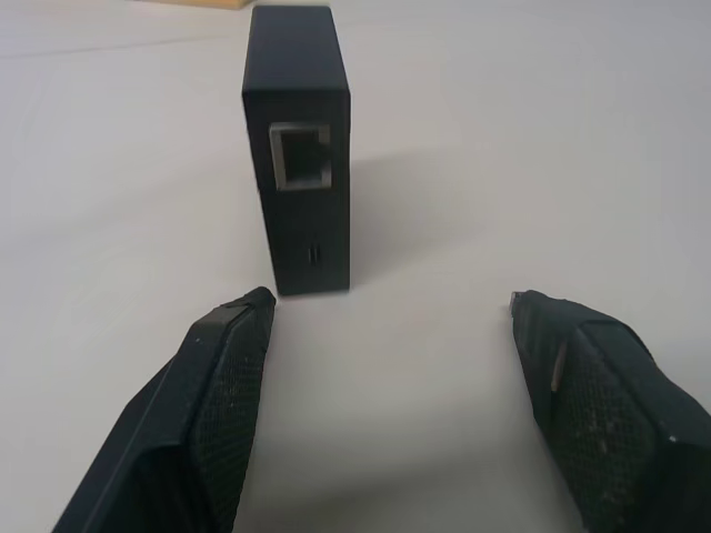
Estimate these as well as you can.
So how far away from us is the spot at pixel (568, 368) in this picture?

7.4 cm

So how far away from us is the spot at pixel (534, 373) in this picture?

9.1 cm

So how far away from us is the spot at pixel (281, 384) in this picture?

9.9 cm

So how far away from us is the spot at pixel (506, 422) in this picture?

9.1 cm

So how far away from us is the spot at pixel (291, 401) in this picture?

9.6 cm

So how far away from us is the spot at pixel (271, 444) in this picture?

8.9 cm

